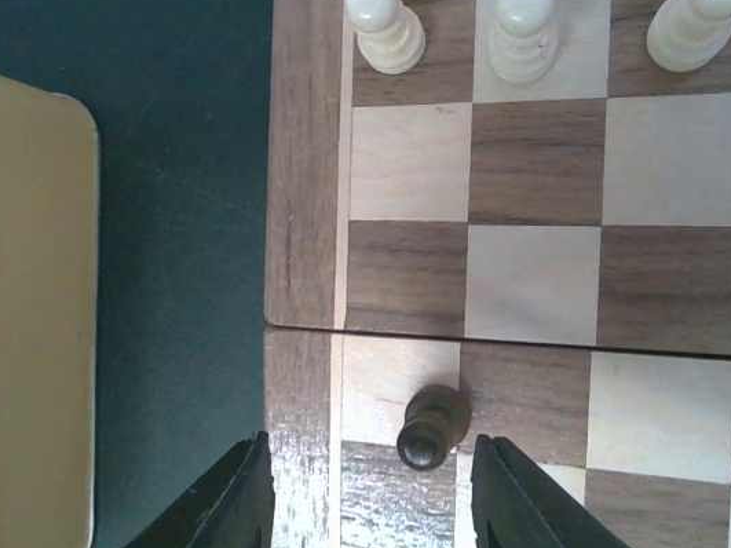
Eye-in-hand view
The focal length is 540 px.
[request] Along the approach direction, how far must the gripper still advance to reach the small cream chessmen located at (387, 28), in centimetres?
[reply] 5.6 centimetres
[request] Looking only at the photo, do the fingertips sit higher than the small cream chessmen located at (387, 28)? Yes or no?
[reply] No
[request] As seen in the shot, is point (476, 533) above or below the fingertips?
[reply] Below
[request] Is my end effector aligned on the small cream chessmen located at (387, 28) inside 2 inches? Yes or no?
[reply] No
